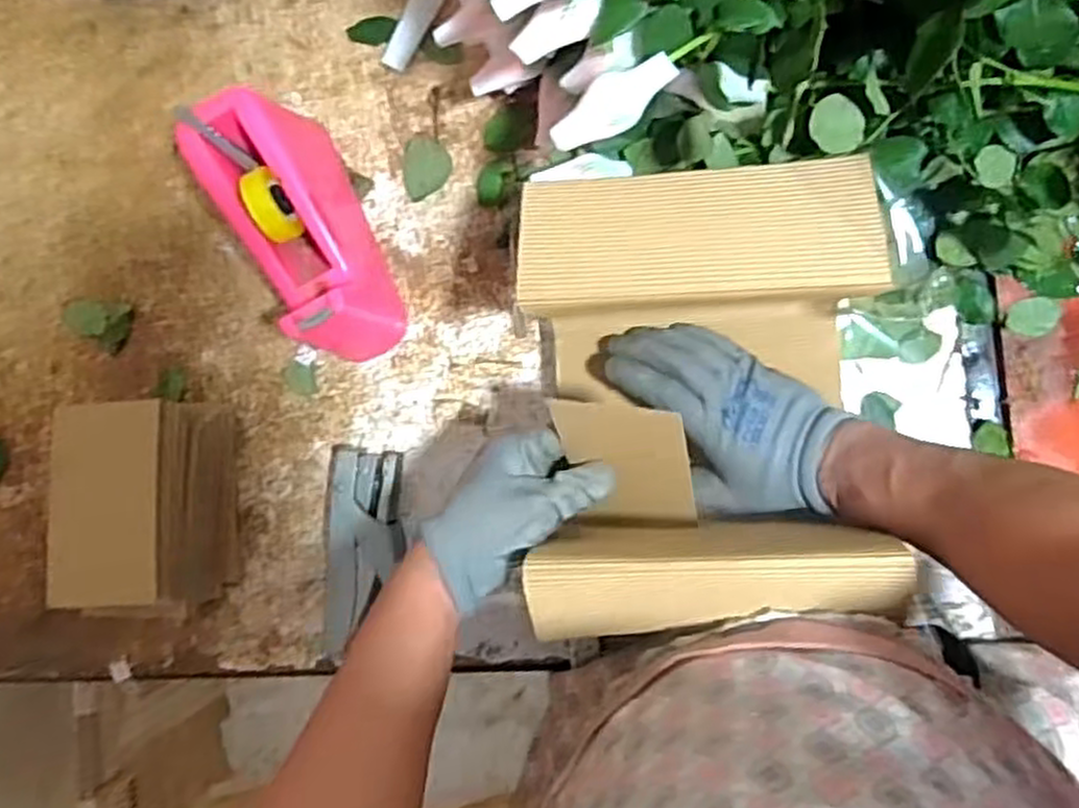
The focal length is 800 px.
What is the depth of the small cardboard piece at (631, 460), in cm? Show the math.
Opposite edges: (549, 402), (696, 521)
True size ≈ 12.3 cm
Size in the image = sqrt((696 - 549)^2 + (521 - 402)^2) = 189 px
Depth = focal length * true size / size in the image = 800 * 12.3 / 189 = 52.1 cm
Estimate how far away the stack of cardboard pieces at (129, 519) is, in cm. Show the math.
Opposite edges: (143, 400), (143, 613)
True size ≈ 15.6 cm
Size in the image = 613 - 400 = 213 px
Depth = focal length * true size / size in the image = 800 * 15.6 / 213 = 58.6 cm
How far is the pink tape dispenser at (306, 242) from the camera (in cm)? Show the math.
Opposite edges: (223, 88), (380, 357)
True size ≈ 23.3 cm
Size in the image = sqrt((380 - 223)^2 + (357 - 88)^2) = 311 px
Depth = focal length * true size / size in the image = 800 * 23.3 / 311 = 59.9 cm
